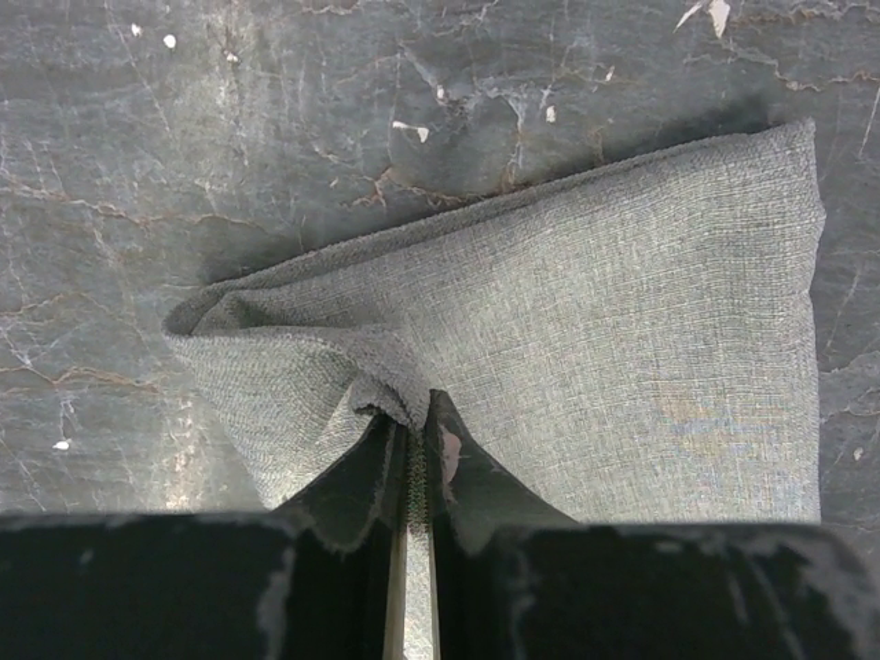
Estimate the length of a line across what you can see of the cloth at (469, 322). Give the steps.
True size ≈ 17.5 cm
Opposite edges: (165, 322), (811, 322)
Size in pixels = 811 − 165 = 646 px
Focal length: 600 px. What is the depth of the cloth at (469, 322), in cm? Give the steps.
Distance from the camera = focal length × true size / size in pixels = 600 × 17.5 / 646 = 16.3 cm
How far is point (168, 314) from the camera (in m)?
0.168
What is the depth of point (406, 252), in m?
0.156
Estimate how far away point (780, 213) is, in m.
0.144
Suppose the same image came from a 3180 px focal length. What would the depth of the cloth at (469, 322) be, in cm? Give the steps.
Distance from the camera = focal length × true size / size in pixels = 3180 × 17.5 / 646 = 86.1 cm
